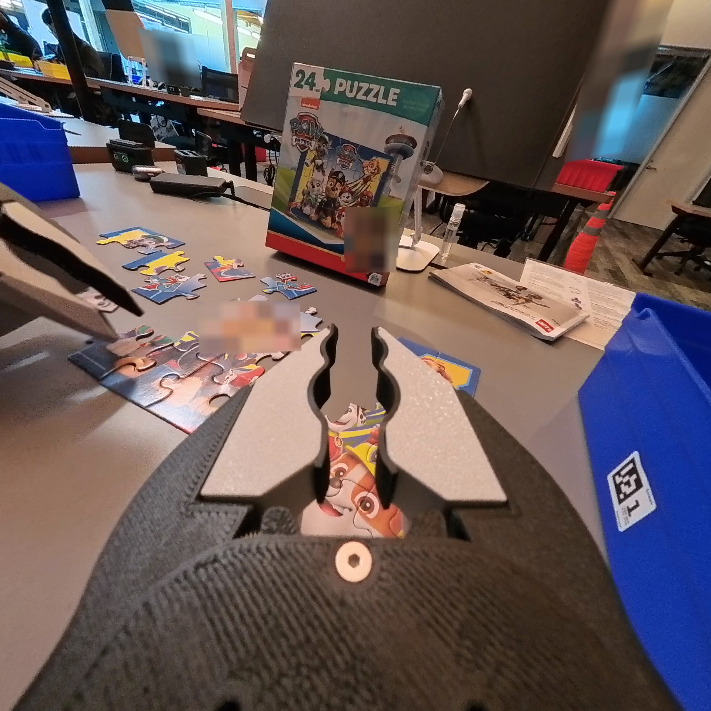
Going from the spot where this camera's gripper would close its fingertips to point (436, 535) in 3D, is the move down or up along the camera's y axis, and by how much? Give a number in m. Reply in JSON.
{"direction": "down", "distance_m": 0.049}

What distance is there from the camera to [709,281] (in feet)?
11.076

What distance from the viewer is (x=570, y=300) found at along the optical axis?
478mm

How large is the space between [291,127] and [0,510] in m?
0.434

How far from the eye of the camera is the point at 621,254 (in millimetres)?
3765

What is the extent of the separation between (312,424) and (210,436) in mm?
26

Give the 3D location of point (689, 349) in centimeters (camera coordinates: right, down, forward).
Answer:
(26.9, -0.5, 24.0)

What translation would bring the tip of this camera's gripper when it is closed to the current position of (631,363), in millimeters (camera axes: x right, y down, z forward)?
(199, 20, 62)

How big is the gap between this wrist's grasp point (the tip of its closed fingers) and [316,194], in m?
0.305

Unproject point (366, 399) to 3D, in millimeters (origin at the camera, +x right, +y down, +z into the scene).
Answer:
(9, 36, 246)

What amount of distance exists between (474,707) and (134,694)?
0.139 feet

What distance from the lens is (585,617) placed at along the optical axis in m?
0.047

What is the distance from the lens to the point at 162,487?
0.065 m

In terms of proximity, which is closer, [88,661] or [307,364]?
[88,661]

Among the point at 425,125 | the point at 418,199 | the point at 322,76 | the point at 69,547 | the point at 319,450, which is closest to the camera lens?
the point at 319,450

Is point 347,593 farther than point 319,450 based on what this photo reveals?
No

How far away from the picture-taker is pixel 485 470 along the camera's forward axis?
0.069 meters

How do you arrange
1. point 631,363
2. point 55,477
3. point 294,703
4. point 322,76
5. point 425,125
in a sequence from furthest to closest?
point 322,76 → point 425,125 → point 631,363 → point 55,477 → point 294,703

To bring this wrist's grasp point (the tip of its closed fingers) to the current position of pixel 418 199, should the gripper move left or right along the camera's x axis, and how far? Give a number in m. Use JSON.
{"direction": "right", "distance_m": 0.096}

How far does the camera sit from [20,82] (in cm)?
274.3

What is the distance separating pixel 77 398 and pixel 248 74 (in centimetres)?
246.1

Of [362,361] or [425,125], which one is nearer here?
[362,361]

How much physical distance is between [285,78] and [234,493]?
1.879 ft

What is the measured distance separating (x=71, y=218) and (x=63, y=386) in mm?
370

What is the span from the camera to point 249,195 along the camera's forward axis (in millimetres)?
666

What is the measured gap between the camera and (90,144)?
2.255 ft

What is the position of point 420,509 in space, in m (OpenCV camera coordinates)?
(0.015, 0.036, 0.069)
